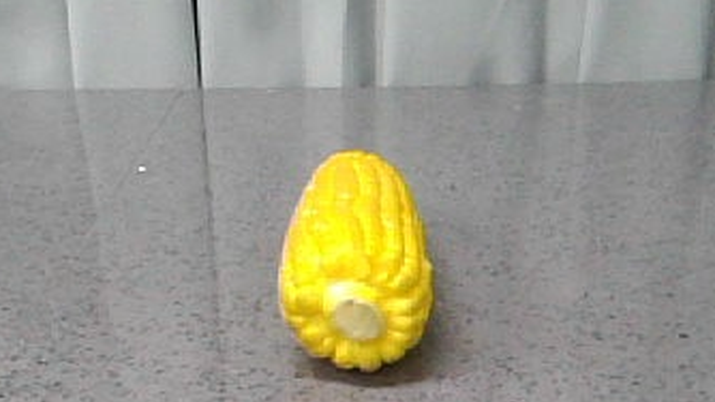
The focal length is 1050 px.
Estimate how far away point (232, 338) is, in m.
0.379
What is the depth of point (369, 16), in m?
0.736
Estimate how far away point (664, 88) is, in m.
0.722
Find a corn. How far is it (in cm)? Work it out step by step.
Location: (354, 276)
Opposite edges: (281, 261), (429, 261)
Size in pixels = 429 - 281 = 148 px
Actual size ≈ 4.9 cm
Distance = focal length × actual size / size in pixels = 1050 × 4.9 / 148 = 34.8 cm
